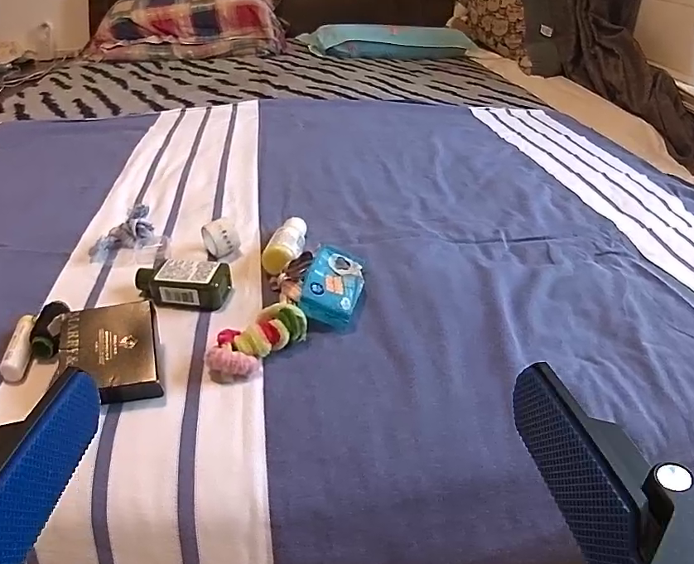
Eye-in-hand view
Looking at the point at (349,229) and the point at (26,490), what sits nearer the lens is the point at (26,490).
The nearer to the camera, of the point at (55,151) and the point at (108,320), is the point at (108,320).
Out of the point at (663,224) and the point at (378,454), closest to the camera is the point at (378,454).
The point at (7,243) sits 48.1 cm from the camera.
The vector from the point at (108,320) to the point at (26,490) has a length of 27.9 cm.
